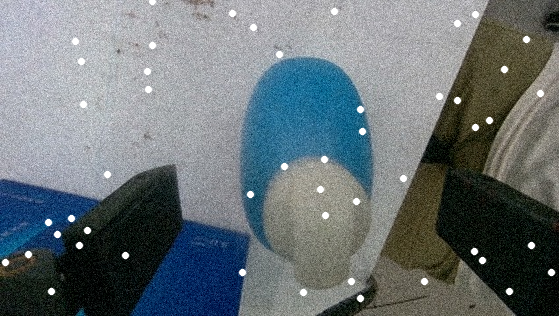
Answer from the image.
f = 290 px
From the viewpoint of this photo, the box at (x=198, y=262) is 23 cm away.
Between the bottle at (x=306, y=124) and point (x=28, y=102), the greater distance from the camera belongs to point (x=28, y=102).
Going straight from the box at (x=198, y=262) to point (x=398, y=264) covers 36 cm.
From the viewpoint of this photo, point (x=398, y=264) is 46 cm away.
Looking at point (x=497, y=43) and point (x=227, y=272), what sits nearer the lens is point (x=227, y=272).
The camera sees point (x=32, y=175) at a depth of 27 cm.
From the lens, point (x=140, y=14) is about 24 cm away.
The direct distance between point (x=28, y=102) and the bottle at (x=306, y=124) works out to 29 cm.
